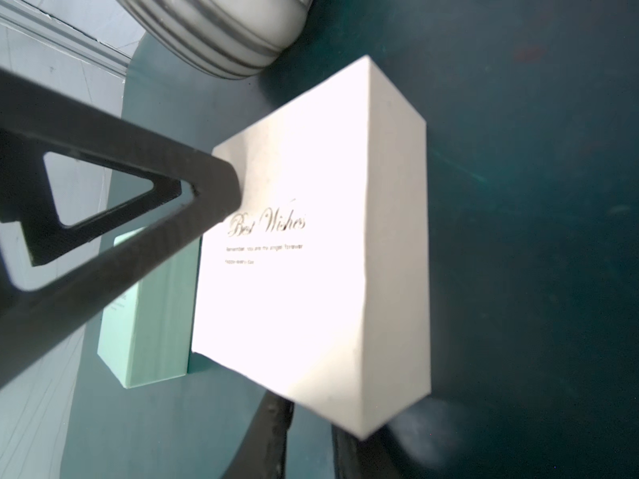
Query: Which of the spot at (x=345, y=25) and the spot at (x=431, y=378) is at the front, depth-wise?
Result: spot at (x=431, y=378)
Query: the depth at the spot at (x=231, y=197), in metres? Leave out the unit.
Result: 0.095
Query: What is the distance between the camera and the spot at (x=229, y=412), in metres? Leave out the unit.
Result: 0.147
